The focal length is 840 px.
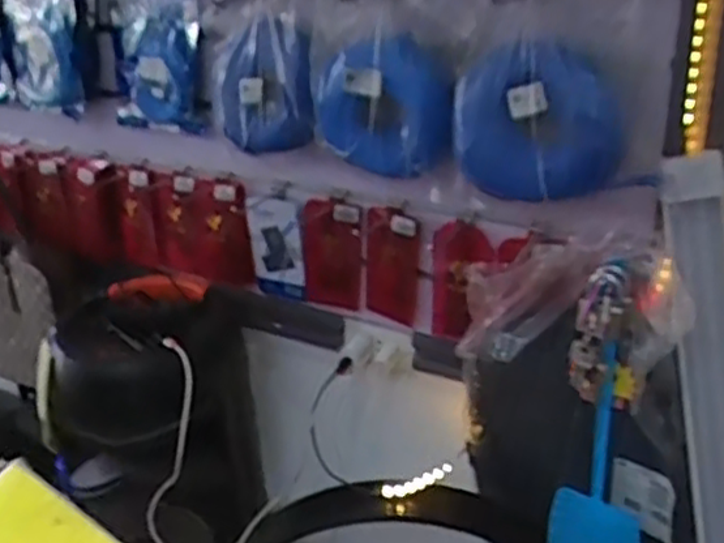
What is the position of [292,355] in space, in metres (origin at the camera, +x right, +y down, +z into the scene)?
(-0.108, 0.132, 1.322)

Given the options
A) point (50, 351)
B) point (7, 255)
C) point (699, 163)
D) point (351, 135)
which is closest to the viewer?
point (699, 163)

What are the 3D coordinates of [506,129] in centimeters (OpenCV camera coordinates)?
(15.0, -14.6, 87.2)

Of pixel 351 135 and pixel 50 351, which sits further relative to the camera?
pixel 50 351

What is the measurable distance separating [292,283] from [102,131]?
0.361 meters

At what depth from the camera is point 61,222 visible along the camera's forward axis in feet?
4.338

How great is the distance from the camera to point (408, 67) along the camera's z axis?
35.03 inches

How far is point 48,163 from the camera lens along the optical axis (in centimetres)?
127.5

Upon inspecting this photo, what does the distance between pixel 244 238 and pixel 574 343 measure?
491 millimetres

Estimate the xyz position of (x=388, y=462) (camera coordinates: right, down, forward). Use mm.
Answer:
(36, 266, 1178)

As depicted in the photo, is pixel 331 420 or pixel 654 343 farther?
pixel 331 420

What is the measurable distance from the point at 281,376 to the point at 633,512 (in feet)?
1.856

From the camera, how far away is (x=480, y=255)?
1108mm

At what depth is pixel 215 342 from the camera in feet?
4.063

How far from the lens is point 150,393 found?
1.077 m

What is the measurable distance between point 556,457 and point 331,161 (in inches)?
21.41

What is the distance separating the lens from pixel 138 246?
50.74 inches

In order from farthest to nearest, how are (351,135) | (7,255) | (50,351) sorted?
(7,255) > (50,351) > (351,135)

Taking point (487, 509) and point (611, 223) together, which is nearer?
point (611, 223)

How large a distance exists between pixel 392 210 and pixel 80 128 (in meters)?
0.520

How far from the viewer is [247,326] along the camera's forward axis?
4.327 feet

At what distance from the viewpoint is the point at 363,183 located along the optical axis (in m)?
1.063

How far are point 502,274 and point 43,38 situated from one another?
26.74 inches
